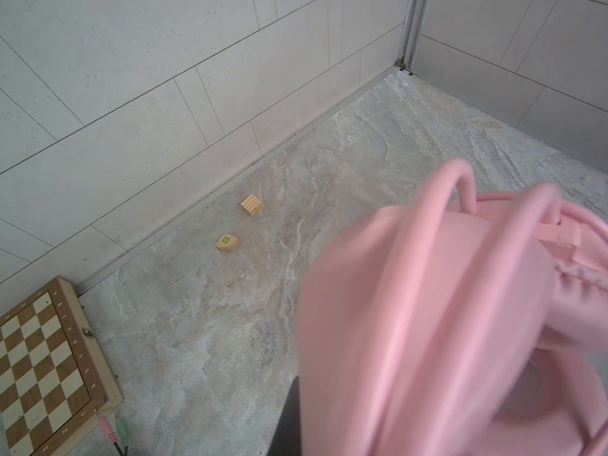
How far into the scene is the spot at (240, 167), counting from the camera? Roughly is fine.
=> I'd estimate 57cm.
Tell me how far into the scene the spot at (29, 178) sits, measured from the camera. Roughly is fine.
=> Roughly 35cm.
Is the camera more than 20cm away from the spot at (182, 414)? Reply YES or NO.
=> YES.
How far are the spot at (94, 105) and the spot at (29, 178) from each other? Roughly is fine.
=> 13cm
